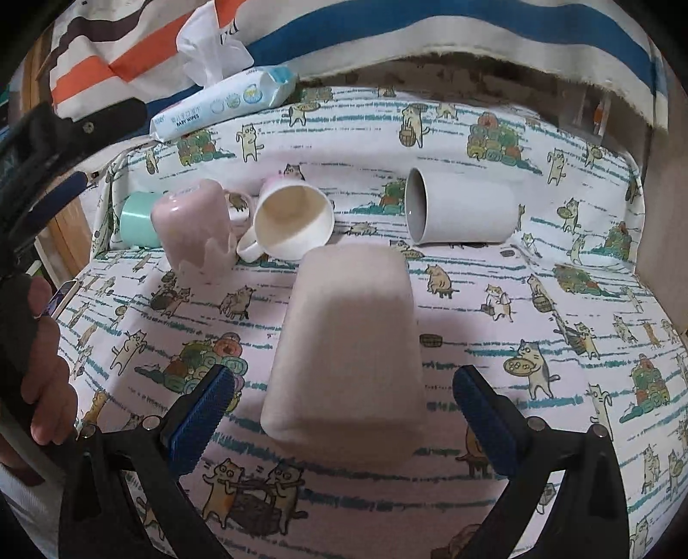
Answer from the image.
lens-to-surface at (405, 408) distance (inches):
3.6
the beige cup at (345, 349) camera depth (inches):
4.4
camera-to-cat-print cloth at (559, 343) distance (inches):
6.1
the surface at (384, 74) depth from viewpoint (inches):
12.7
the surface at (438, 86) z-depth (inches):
12.0
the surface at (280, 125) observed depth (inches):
10.4
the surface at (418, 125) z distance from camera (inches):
9.6
